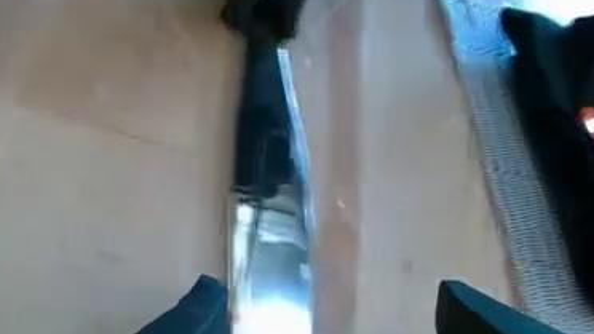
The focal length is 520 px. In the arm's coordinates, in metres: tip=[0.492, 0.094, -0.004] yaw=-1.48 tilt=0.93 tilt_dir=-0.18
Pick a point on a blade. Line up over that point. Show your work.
Blade: at (270, 216)
Going straight down, the gripper lands at: (332, 314)
Offset right in the picture ≈ -0.015 m
Offset up in the picture ≈ 0.021 m
Picture right, in the arm's axes = (cos(yaw), sin(yaw)) = (cos(-1.48), sin(-1.48)) = (0.091, -0.996)
Picture up, in the arm's axes = (-sin(yaw), cos(yaw)) = (0.996, 0.091)
Move = offset right * picture right + offset up * picture up = -0.015 * (0.091, -0.996) + 0.021 * (0.996, 0.091) = (0.020, 0.017) m
New position = tip + move = (0.492, 0.094) + (0.020, 0.017) = (0.512, 0.111) m
Distance to move = sqrt(0.020^2 + 0.017^2) = 0.026 m
Lined up before the move (within 0.02 m)? 0.026 >= 0.02, so no
